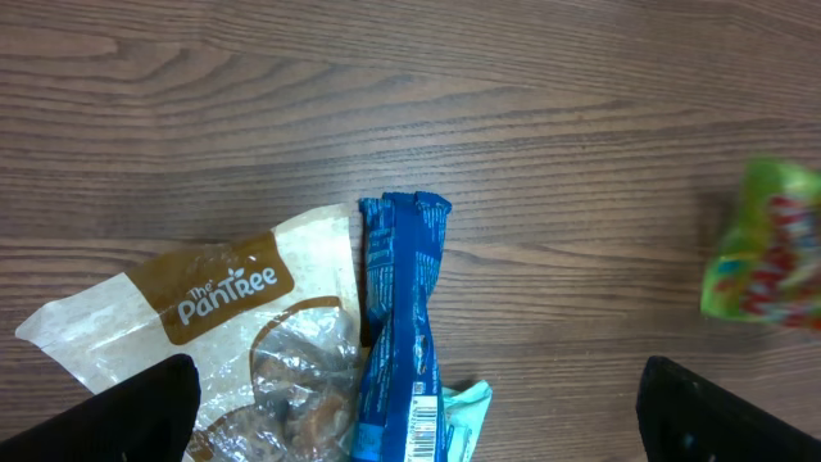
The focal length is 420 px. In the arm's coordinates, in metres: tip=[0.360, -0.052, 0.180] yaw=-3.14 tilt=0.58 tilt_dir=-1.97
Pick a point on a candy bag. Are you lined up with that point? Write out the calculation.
Candy bag: pixel (762, 280)
Going straight down, the gripper lands at: (344, 308)
Error right in the picture ≈ 0.294 m
Error up in the picture ≈ 0.018 m
Picture right, in the arm's axes = (cos(yaw), sin(yaw)) = (cos(-3.14), sin(-3.14)) = (-1.000, -0.002)
Picture up, in the arm's axes = (-sin(yaw), cos(yaw)) = (0.002, -1.000)
Move = error right × picture right + error up × picture up = 0.294 × (-1.000, -0.002) + 0.018 × (0.002, -1.000) = (-0.294, -0.019) m
Goal = tip + move = (0.360, -0.052) + (-0.294, -0.019) = (0.066, -0.071) m
Length of the move = √((-0.294)² + (-0.019)²) = 0.295 m
Lined up (within 0.02 m)? 0.295 ≥ 0.02, so no
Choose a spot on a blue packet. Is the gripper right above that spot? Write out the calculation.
Blue packet: pixel (400, 416)
Going straight down, the gripper lands at: (344, 308)
Error right in the picture ≈ 0.026 m
Error up in the picture ≈ -0.051 m
Picture right, in the arm's axes = (cos(yaw), sin(yaw)) = (cos(-3.14), sin(-3.14)) = (-1.000, -0.002)
Picture up, in the arm's axes = (-sin(yaw), cos(yaw)) = (0.002, -1.000)
Move = error right × picture right + error up × picture up = 0.026 × (-1.000, -0.002) + (-0.051) × (0.002, -1.000) = (-0.026, 0.051) m
Goal = tip + move = (0.360, -0.052) + (-0.026, 0.051) = (0.334, -0.001) m
Length of the move = √((-0.026)² + 0.051²) = 0.057 m
Lined up (within 0.02 m)? 0.057 ≥ 0.02, so no
